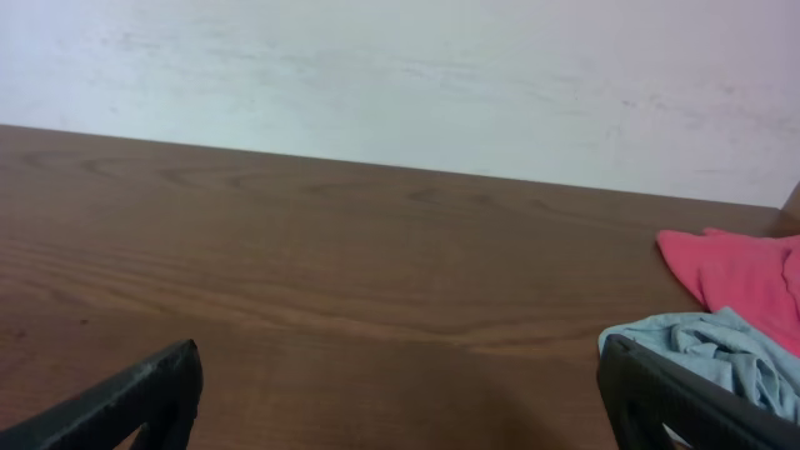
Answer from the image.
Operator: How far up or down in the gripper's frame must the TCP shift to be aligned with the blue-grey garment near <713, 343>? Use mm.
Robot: Move 132 millimetres down.
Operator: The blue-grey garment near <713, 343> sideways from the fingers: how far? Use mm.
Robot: 233 millimetres right, more or less.
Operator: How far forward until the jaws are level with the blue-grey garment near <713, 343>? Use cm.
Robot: 16 centimetres more.
